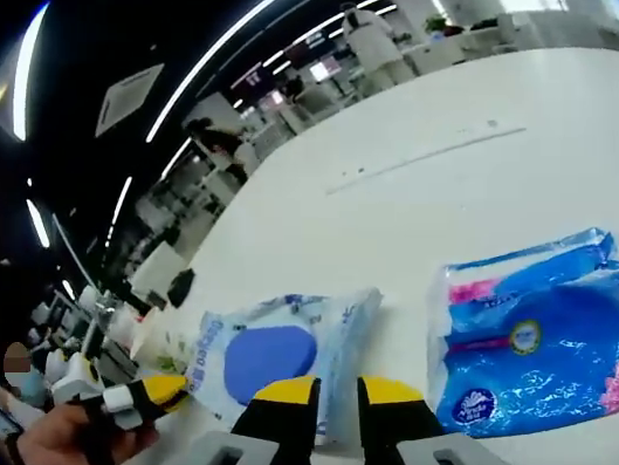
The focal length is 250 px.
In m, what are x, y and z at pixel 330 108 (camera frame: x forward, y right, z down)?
(2.365, 0.193, -1.309)

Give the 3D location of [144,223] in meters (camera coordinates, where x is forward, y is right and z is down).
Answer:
(4.160, -3.300, -0.277)

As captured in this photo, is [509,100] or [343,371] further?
[509,100]

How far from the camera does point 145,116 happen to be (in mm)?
3256

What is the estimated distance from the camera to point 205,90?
344.7cm

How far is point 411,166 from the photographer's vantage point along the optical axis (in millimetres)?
277

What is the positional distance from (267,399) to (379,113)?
60.3 centimetres

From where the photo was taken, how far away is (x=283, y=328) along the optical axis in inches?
7.76

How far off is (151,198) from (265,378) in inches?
200.83

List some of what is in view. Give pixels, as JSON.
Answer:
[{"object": "blue tissue pack", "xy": [543, 330]}]

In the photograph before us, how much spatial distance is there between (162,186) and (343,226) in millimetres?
4934

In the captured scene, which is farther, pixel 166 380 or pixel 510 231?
pixel 166 380

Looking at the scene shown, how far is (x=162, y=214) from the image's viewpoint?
421.0 centimetres

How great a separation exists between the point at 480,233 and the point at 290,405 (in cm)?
16.9

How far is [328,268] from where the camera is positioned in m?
0.24

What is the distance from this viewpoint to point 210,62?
10.518 ft

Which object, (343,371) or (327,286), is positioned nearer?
(343,371)

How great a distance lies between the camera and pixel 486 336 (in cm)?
8.8
